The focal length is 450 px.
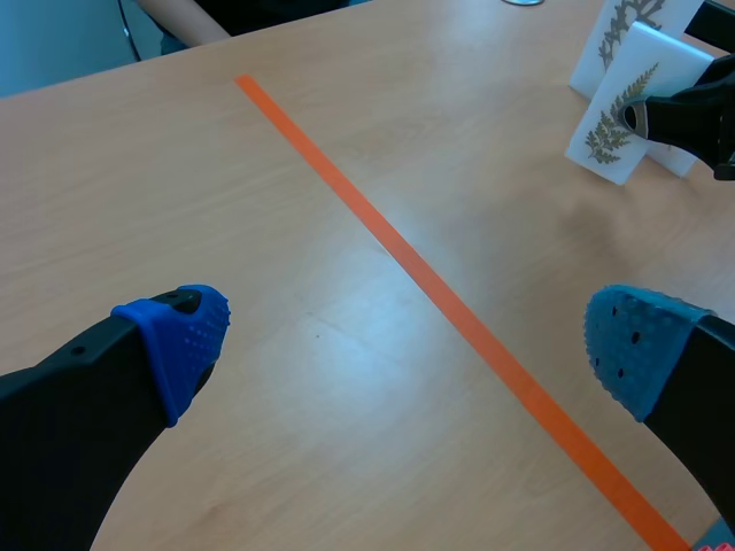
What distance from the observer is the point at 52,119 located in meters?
0.462

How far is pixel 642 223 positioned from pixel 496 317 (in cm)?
18.6

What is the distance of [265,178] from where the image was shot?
0.422 m

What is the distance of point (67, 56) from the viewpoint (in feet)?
2.907

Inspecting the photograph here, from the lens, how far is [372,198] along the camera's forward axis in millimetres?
412

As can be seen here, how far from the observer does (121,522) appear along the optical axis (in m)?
0.258

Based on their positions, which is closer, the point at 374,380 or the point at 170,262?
the point at 374,380

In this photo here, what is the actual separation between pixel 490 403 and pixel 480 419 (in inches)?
0.55

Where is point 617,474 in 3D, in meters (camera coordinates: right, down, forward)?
(0.154, 0.120, 0.281)

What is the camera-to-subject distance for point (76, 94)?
48.8 centimetres

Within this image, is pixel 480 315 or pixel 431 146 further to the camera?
pixel 431 146

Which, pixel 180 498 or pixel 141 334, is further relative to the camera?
pixel 180 498

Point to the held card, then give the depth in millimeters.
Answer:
(612, 122), 348 millimeters

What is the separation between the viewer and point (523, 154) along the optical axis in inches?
18.03

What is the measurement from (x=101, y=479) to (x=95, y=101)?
52.9 centimetres

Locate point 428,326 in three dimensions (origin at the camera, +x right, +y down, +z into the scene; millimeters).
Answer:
(43, 31, 337)

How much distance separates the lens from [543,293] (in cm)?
35.9

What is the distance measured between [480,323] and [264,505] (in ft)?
0.632
